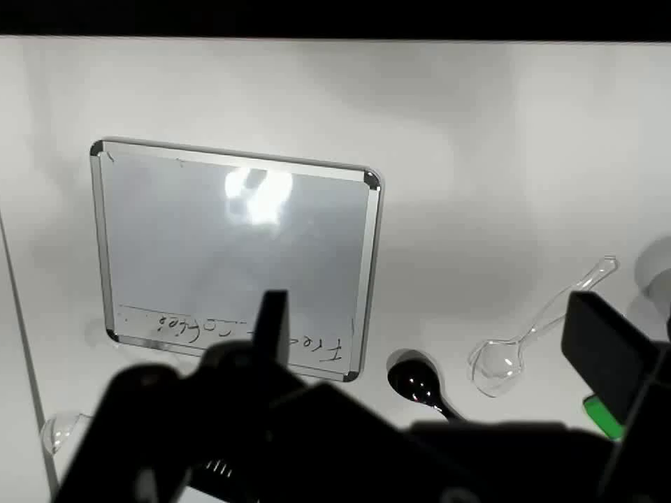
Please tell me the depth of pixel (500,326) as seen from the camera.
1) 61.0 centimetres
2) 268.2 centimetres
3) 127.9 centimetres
1
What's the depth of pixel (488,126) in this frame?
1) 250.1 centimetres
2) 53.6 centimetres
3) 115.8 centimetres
2
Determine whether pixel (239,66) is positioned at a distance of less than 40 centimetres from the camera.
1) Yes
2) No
2
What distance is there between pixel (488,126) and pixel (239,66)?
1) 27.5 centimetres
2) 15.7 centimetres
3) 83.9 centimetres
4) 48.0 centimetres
1
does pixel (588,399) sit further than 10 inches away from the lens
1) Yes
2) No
1
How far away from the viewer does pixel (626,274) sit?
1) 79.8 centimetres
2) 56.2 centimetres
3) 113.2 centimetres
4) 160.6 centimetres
2
